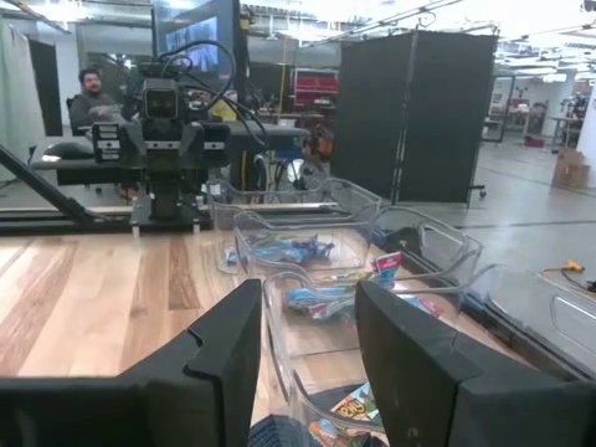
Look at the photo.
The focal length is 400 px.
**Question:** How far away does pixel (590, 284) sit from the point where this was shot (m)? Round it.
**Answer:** 2.9 meters.

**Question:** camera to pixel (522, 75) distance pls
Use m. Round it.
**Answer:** 5.4 meters.

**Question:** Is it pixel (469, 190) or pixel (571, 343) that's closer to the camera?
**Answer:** Pixel (571, 343).

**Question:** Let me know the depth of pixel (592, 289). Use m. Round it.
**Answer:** 2.8 meters.

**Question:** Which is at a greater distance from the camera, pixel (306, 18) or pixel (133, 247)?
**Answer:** Pixel (306, 18).

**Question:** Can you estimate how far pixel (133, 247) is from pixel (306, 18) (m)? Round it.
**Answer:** 5.0 meters.

